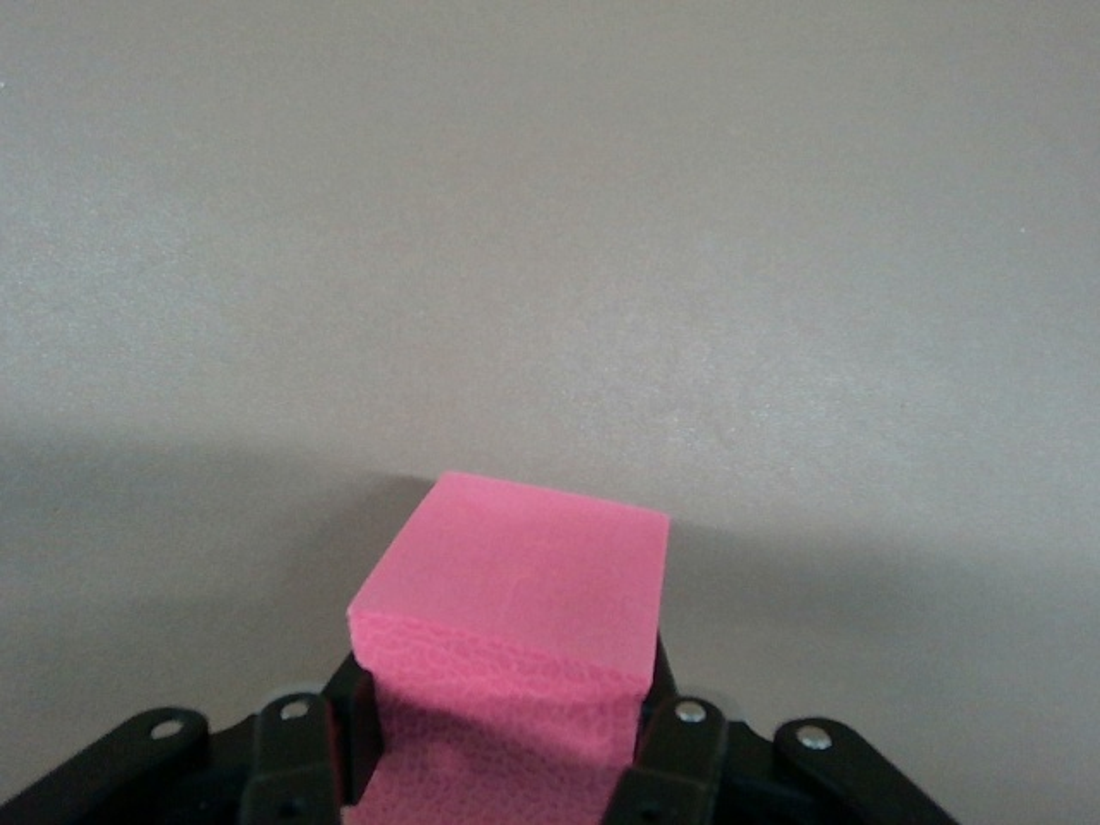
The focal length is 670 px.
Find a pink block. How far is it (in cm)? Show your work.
Pixel: (502, 619)
Edges: (352, 641), (650, 674)
Size in pixels = sqrt((650 - 352)^2 + (674 - 641)^2) = 300 px
Actual size: about 5.7 cm
Depth = focal length * actual size / size in pixels = 670 * 5.7 / 300 = 12.7 cm
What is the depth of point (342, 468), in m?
0.206
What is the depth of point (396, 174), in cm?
20.9
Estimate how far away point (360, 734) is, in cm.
12.4
